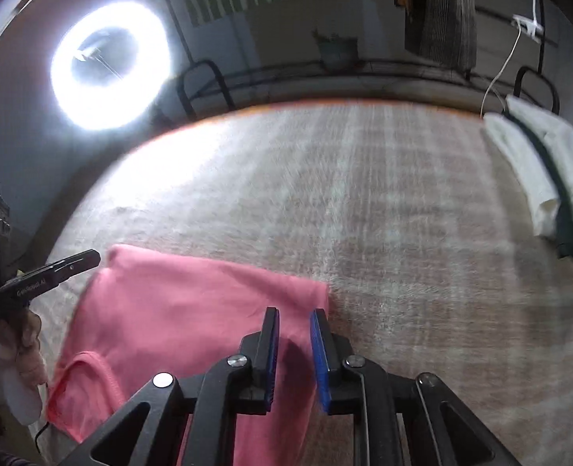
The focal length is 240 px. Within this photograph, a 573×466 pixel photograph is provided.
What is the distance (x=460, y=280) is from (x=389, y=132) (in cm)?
17.6

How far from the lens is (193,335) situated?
5.11 inches

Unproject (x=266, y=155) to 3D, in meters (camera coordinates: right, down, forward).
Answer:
(-0.021, -0.082, 0.246)

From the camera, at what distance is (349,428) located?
9.2cm

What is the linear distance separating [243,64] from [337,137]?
4.180ft

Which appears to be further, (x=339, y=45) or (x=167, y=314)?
(x=339, y=45)

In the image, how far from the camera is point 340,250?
15.6 centimetres

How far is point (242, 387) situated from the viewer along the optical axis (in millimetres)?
66

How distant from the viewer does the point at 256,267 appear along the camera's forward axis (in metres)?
0.159

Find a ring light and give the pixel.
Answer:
(110, 64)

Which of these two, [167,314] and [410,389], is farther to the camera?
[167,314]

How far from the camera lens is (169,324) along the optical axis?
0.138 metres

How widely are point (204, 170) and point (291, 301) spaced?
19.2 cm

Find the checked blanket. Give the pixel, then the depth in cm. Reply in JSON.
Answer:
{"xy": [405, 234], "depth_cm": 15.1}

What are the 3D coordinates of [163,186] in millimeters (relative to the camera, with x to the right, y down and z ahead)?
(-151, -59, 267)

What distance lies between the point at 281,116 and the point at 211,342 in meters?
0.285

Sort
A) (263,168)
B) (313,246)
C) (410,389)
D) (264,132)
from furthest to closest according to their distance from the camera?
1. (264,132)
2. (263,168)
3. (313,246)
4. (410,389)

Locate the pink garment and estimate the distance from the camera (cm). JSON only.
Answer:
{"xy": [177, 305], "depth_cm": 14.8}

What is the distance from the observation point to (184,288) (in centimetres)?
15.6

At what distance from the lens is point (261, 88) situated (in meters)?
1.181
